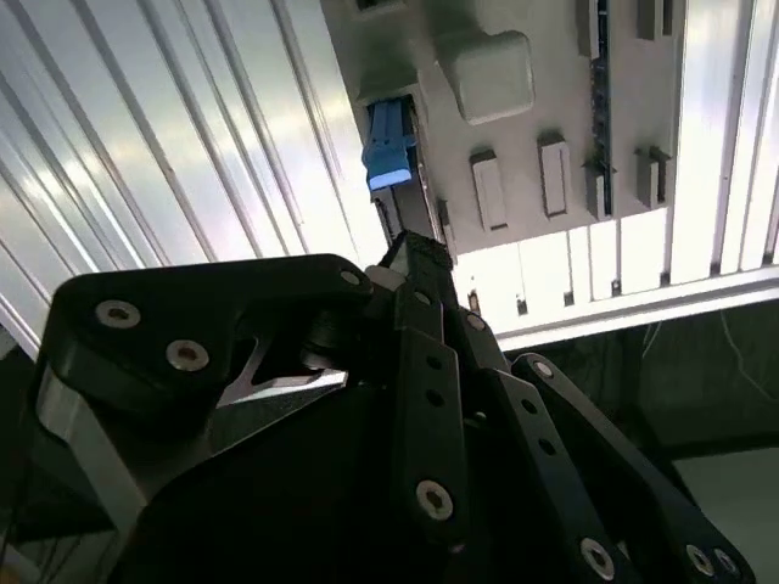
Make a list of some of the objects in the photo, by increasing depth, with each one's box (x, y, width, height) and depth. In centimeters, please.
1. blue plastic clip: [363, 99, 53, 92]; 19.0 cm
2. gray plastic board: [323, 0, 361, 253]; 30.4 cm

